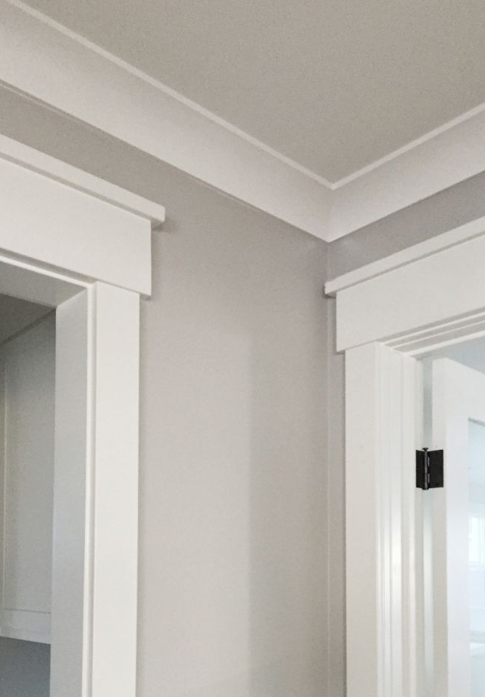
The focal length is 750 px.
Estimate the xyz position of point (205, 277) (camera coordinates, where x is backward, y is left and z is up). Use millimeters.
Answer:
(-1451, 71, 136)

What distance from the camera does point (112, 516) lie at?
120 cm

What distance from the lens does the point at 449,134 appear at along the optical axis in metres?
1.44

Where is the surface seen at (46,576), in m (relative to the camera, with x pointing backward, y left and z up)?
(-1.69, 0.44, -0.51)

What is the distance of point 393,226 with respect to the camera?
5.21 feet

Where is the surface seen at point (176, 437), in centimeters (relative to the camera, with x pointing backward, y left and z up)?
(-134, 12, -16)

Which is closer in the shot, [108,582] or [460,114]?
[108,582]

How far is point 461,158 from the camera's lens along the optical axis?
1444mm

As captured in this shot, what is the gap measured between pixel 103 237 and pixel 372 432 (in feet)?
2.21

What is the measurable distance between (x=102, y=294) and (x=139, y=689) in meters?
0.65

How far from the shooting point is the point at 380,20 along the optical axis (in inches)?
45.4

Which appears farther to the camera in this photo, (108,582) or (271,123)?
(271,123)

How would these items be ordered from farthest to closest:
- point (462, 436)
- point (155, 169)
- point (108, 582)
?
1. point (462, 436)
2. point (155, 169)
3. point (108, 582)

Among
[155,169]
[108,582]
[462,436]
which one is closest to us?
[108,582]

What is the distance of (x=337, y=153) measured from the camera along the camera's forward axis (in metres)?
1.53

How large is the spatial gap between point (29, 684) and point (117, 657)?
3.22 ft

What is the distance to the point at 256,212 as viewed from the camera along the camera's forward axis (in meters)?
1.57

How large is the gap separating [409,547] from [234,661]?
43 centimetres

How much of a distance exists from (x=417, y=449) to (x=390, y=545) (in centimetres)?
22

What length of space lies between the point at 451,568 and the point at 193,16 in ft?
3.79

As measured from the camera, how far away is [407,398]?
1.61 meters

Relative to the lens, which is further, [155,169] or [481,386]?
[481,386]

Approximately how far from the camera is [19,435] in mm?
1872
